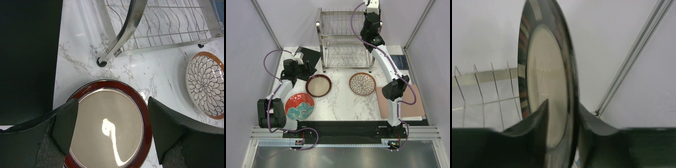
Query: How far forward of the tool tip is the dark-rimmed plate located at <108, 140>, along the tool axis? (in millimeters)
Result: 12 millimetres
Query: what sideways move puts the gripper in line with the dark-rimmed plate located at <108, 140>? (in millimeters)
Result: left by 10 millimetres
